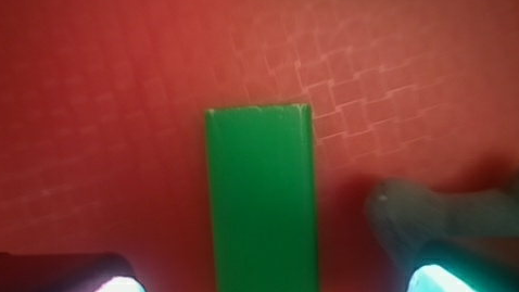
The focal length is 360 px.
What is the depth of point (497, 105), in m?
0.112
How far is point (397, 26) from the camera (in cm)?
11.2
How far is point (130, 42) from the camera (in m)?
0.114
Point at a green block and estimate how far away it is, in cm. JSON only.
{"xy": [260, 147], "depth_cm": 9.6}
